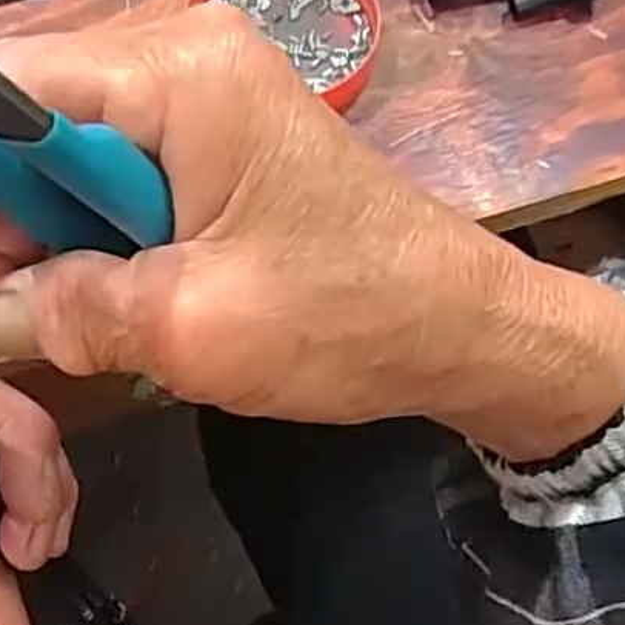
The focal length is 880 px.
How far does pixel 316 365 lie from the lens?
0.160m

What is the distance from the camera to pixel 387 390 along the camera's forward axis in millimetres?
168

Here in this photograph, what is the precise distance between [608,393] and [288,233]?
0.259 ft

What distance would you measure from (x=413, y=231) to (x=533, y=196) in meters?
0.208

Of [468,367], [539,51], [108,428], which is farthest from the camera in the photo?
[108,428]

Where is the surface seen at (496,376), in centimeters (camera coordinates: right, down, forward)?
(3.7, 1.3, 17.6)

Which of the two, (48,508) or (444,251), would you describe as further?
(48,508)

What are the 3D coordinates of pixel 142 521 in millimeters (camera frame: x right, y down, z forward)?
(-207, 254, 1049)

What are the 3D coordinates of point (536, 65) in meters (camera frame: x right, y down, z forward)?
(0.095, -0.105, 0.387)

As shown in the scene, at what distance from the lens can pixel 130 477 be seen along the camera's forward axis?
1051 mm

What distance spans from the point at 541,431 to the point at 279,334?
0.229 feet

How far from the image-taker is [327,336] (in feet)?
0.519

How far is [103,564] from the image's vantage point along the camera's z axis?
3.388ft

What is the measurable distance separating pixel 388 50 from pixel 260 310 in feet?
0.860

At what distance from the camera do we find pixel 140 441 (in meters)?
1.050

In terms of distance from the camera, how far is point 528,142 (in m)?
0.371

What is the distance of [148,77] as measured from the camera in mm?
152

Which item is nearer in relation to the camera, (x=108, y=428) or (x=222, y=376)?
(x=222, y=376)

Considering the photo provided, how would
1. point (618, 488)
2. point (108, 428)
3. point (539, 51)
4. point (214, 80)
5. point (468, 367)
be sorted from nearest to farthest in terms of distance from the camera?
point (214, 80), point (468, 367), point (618, 488), point (539, 51), point (108, 428)

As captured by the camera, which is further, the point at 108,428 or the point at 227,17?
the point at 108,428

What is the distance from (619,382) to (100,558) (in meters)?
0.948

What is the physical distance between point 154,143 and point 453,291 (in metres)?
0.060

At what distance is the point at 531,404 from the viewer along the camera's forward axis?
183mm
